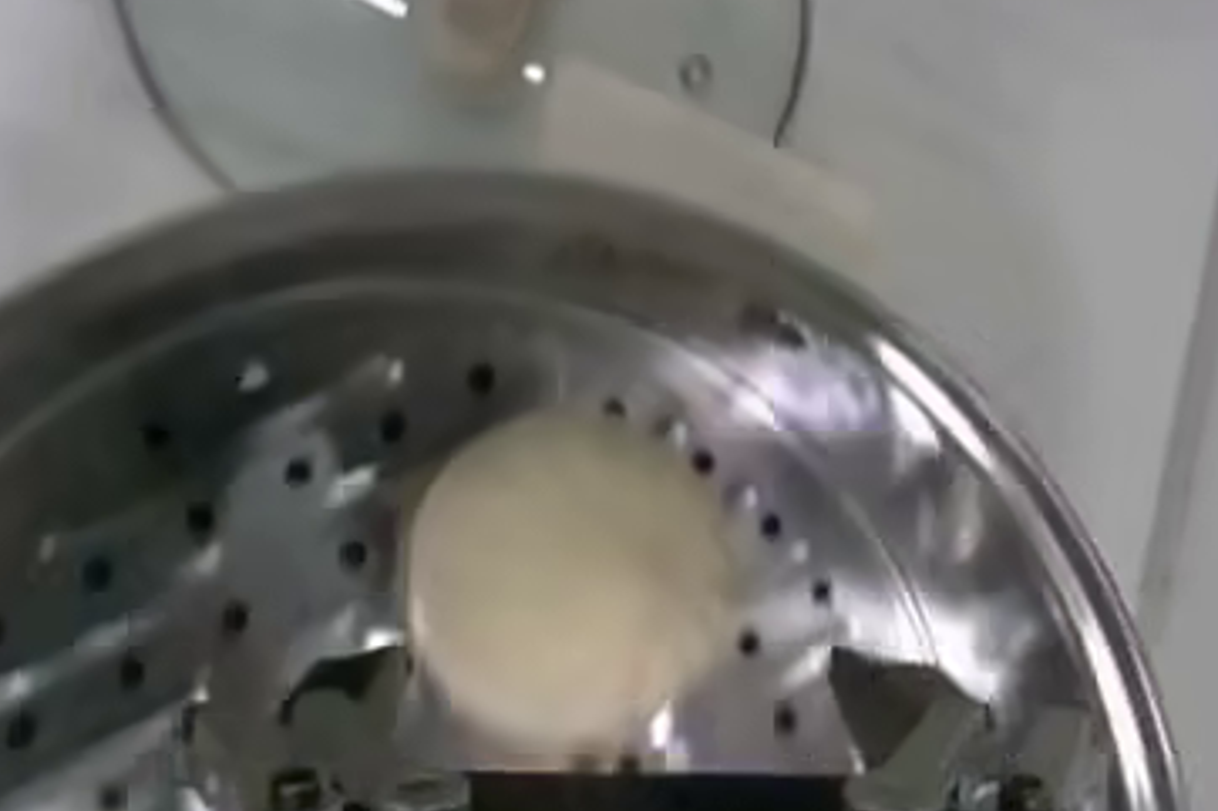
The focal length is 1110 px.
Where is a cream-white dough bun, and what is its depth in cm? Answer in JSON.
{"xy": [566, 577], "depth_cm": 23.3}
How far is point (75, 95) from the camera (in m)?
0.397
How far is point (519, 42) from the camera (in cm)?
43.8
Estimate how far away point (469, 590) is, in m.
0.237
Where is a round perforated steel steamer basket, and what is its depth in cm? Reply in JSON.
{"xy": [92, 627], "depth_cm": 24.5}
